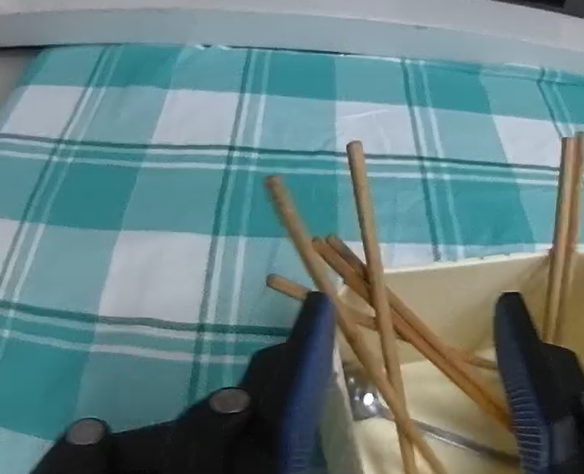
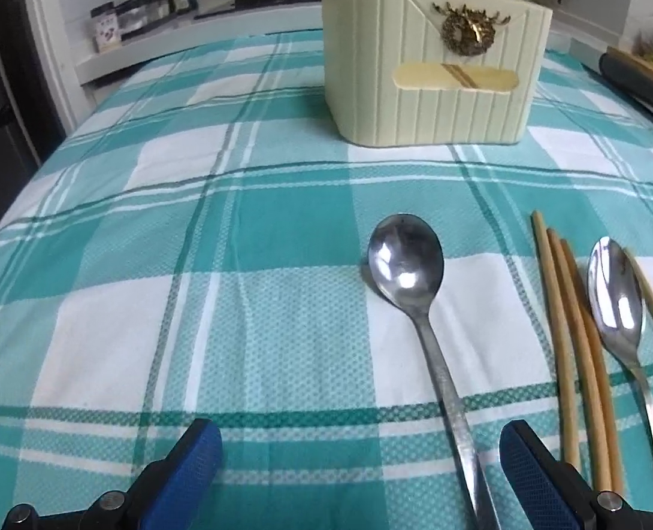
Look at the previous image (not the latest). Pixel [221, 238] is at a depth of 15.0 inches.
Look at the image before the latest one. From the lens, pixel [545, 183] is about 16.8 inches away.
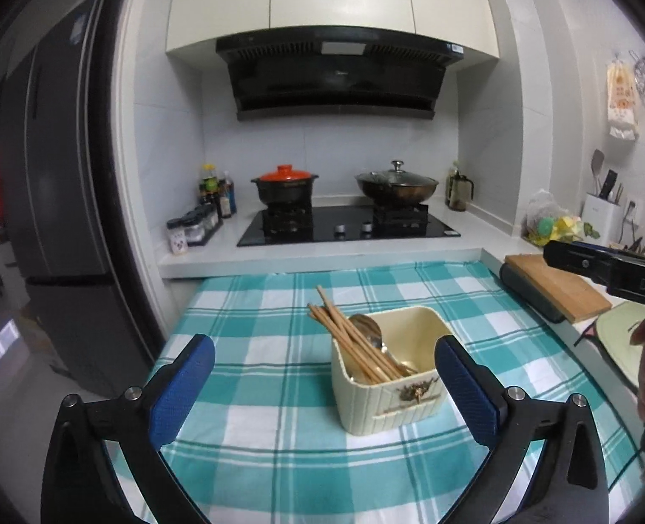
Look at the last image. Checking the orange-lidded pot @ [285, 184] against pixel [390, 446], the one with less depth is pixel [390, 446].
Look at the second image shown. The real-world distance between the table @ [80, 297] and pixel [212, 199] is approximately 4.0 inches.
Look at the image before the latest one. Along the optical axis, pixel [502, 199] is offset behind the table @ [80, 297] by 1.3 inches.
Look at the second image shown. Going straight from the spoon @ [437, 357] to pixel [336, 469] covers 2.4 inches.
